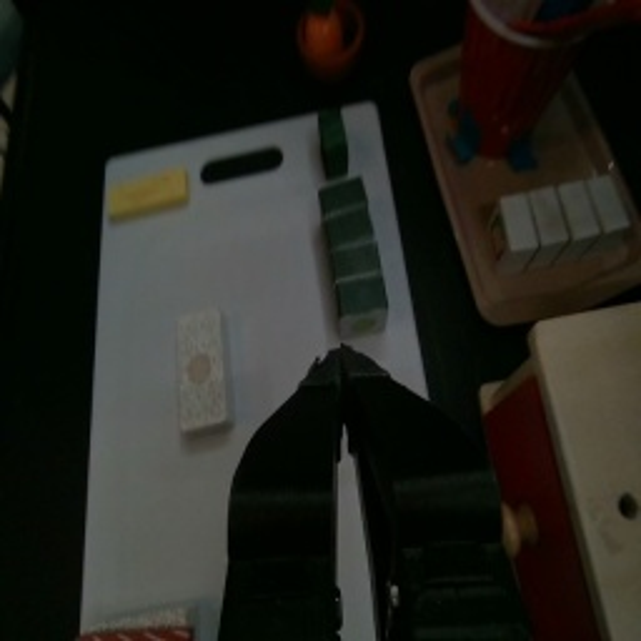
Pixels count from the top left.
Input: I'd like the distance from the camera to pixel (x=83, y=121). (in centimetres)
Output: 43.6 centimetres
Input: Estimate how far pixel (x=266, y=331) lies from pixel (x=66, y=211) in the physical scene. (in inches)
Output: 9.5 inches
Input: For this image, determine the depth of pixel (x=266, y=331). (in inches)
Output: 13.4 inches
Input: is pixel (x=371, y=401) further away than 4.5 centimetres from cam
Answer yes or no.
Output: yes
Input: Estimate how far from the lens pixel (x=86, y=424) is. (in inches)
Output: 13.0 inches
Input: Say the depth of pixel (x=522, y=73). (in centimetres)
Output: 28.5 centimetres
